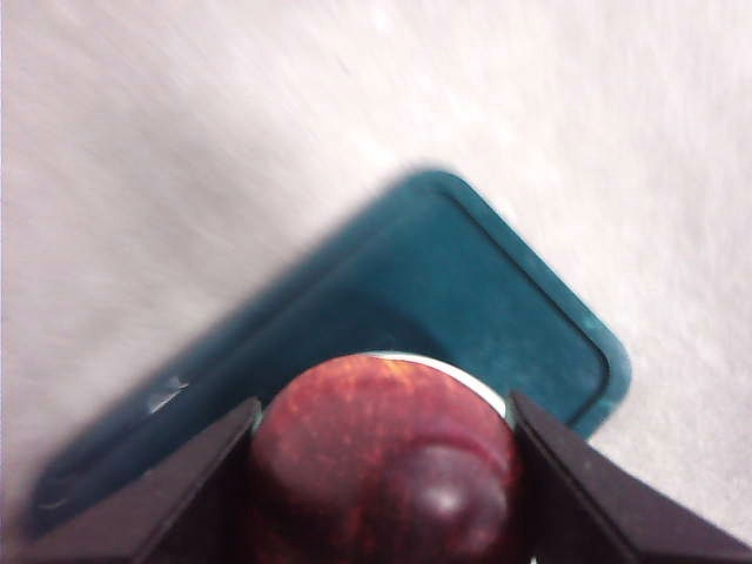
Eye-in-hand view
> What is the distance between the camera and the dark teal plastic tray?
286 mm
